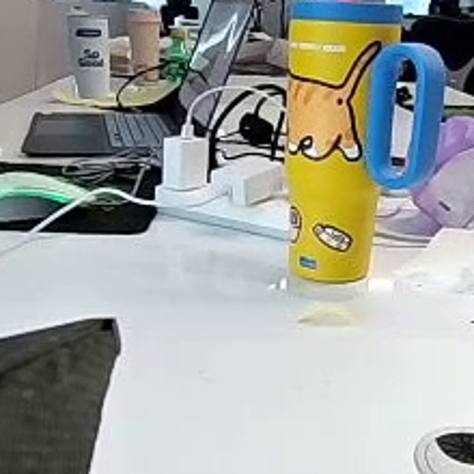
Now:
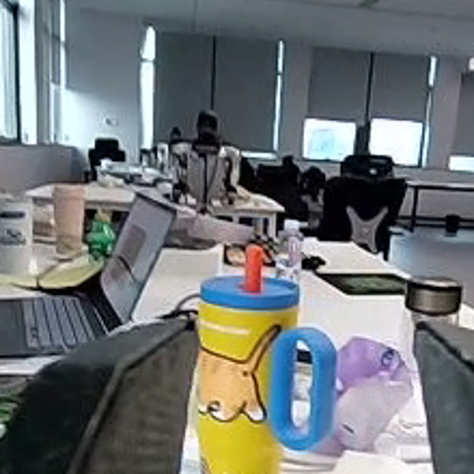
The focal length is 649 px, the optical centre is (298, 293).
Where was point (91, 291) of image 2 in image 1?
[170, 108]
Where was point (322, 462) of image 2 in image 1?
[415, 238]
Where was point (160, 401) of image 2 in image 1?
on the gripper
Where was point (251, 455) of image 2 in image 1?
[345, 199]
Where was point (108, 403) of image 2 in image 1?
on the gripper
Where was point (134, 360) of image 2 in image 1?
on the gripper
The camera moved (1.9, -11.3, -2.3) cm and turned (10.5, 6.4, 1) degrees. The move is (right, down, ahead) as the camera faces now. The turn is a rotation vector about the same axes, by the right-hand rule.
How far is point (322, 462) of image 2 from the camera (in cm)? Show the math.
In image 1: (415, 238)
Lens distortion: small
With the camera's turn undone = (415, 238) rotated by (-10.5, -6.4, -1) degrees = (341, 356)
Shift in y = 356 - 462 = -106 px
Pixels from centre = 356 - 293 = 63 px
Depth = (focal length * move down - pixels from centre * move ahead) / shift = (649 * (-11.3) - 63 * (-2.3)) / (-106) = (-7333.7 - (-144.9)) / (-106) = -7188.8 / (-106) = 67.8 cm
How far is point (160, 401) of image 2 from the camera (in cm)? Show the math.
In image 1: it moves with the camera, so can't triangulate
Estimated depth ≈ 8.2 cm
